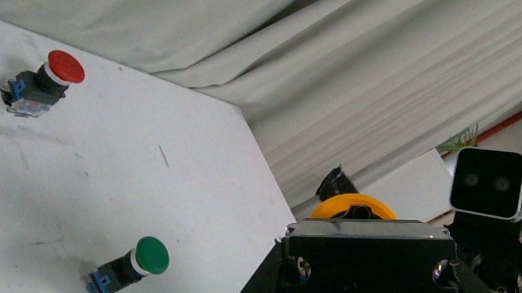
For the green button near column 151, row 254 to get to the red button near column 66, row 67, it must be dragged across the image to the left.
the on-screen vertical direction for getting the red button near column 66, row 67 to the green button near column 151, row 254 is down
